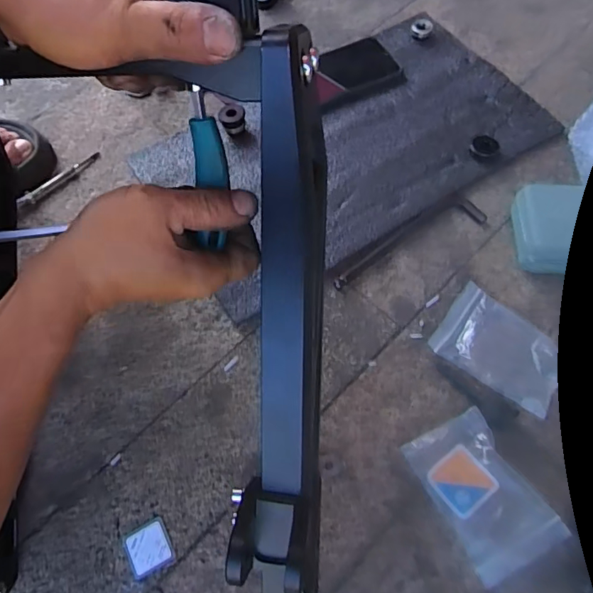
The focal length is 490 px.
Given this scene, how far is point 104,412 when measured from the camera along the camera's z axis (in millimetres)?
441

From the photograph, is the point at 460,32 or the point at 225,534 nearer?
the point at 225,534

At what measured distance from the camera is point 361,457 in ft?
1.397

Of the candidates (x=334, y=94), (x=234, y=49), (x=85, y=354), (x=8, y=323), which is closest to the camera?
(x=234, y=49)

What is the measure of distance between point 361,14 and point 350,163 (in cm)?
25.8

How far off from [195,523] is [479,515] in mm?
230

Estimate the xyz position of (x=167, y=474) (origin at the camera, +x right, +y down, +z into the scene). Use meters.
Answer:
(-0.111, 0.152, 0.419)

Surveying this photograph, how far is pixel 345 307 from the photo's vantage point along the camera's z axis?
0.481 m

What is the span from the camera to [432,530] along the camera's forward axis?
1.317 ft

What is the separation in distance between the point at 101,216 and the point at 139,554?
11.17 inches

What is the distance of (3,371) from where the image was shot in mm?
240

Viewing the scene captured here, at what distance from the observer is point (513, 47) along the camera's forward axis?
2.033 ft

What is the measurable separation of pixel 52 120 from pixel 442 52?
489 mm

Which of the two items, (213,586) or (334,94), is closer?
(213,586)

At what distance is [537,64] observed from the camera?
60.7 centimetres

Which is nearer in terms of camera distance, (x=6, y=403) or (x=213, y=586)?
(x=6, y=403)

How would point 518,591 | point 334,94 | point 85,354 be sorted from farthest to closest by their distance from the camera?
point 334,94 → point 85,354 → point 518,591

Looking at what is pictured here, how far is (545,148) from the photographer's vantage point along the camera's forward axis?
554 mm

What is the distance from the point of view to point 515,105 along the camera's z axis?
576mm

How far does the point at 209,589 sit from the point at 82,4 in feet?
1.297

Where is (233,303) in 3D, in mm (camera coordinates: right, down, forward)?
(-61, 7, 474)

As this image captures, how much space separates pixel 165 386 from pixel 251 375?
0.081 metres

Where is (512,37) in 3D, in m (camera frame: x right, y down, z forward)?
(0.277, -0.332, 0.629)
